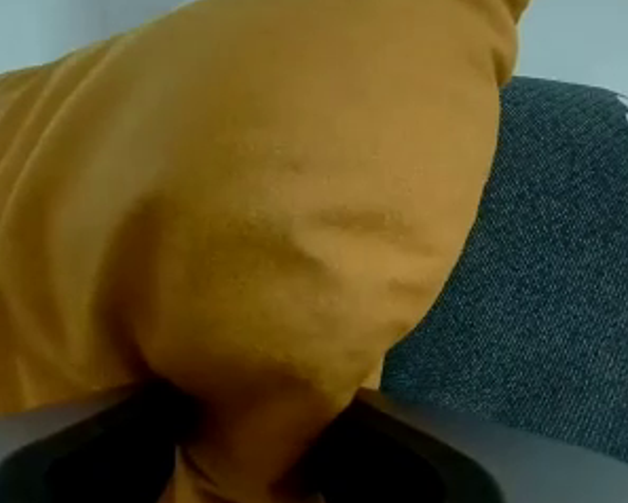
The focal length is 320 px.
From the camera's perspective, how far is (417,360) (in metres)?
0.218

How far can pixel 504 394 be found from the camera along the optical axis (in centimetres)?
20.3

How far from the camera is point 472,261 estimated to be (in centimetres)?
18.9

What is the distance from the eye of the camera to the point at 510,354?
0.640 feet

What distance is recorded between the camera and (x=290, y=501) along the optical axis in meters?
0.084

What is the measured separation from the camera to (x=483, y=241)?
184mm

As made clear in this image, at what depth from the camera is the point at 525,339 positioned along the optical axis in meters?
0.189

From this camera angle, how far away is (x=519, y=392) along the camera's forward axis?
200 millimetres

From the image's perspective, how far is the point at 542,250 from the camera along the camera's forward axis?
0.568 ft
